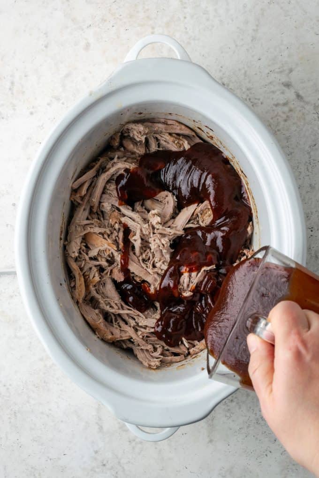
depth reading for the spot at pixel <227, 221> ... 0.621 meters
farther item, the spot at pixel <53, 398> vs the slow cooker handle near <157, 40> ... The spot at pixel <53, 398>
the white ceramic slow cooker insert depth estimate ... 0.589 meters
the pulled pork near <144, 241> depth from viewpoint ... 0.647 meters
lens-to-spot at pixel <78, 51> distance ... 0.700 meters
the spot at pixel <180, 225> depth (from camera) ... 0.649 meters
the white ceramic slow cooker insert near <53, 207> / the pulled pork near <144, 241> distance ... 0.106 meters
